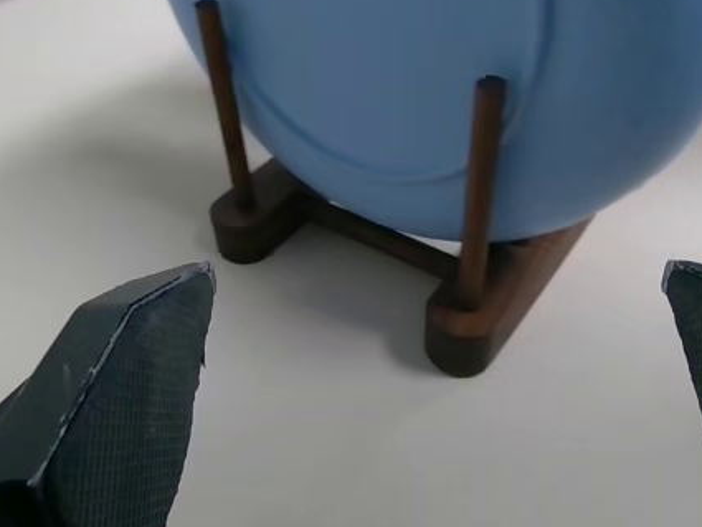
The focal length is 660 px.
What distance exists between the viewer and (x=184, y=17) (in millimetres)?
216

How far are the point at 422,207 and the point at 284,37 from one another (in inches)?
2.55

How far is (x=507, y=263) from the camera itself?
0.707ft

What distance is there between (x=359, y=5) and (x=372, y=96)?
0.085 feet

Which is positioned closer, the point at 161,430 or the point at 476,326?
the point at 161,430

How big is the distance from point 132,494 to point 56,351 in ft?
0.059

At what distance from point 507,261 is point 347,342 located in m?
0.060

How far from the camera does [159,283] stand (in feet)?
0.285

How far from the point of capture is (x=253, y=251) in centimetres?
24.8

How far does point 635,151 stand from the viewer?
15.5 cm

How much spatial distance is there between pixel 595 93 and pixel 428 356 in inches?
4.00

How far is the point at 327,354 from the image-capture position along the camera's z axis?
217mm

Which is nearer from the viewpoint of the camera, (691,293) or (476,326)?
(691,293)

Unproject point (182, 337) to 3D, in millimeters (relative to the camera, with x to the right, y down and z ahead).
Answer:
(-23, 10, 91)

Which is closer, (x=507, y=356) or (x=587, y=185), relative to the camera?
(x=587, y=185)

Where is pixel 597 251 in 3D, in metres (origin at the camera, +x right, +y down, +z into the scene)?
(0.094, -0.004, 0.246)

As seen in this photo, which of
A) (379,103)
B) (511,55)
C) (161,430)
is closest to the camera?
(161,430)

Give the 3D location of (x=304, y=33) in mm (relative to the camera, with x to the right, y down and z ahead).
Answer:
(-13, -66, 184)

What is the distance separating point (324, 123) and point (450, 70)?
0.054 meters

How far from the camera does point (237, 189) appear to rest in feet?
0.789

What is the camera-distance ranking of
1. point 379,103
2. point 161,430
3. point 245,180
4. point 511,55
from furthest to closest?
1. point 245,180
2. point 379,103
3. point 511,55
4. point 161,430

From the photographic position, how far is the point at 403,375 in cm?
21.0

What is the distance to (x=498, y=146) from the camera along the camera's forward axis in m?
0.162
